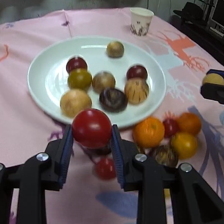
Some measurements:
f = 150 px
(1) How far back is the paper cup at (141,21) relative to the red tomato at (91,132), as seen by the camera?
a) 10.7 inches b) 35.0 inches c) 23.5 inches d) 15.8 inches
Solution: a)
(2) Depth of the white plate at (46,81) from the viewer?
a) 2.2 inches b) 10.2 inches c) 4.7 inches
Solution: b)
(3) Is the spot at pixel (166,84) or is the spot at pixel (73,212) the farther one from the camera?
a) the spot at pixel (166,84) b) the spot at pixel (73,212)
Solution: a)
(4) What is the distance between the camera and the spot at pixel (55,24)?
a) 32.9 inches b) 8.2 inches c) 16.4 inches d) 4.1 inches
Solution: c)
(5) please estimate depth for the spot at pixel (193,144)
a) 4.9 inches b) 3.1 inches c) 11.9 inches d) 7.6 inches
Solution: d)
